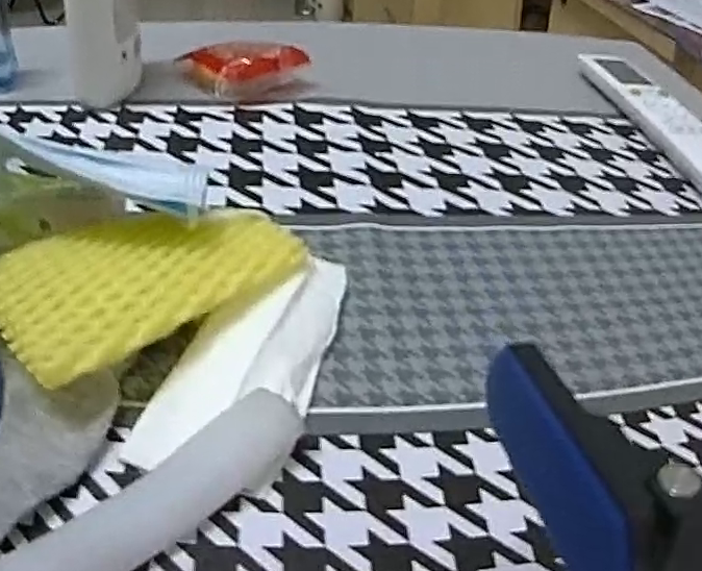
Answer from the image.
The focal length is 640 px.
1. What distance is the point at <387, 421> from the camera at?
21.4 cm
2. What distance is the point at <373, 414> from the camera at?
21.6 cm
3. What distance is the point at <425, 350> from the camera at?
24.0 cm
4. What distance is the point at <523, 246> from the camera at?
29.5 cm
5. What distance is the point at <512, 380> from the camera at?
11.1 cm
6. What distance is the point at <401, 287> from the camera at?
26.6 cm
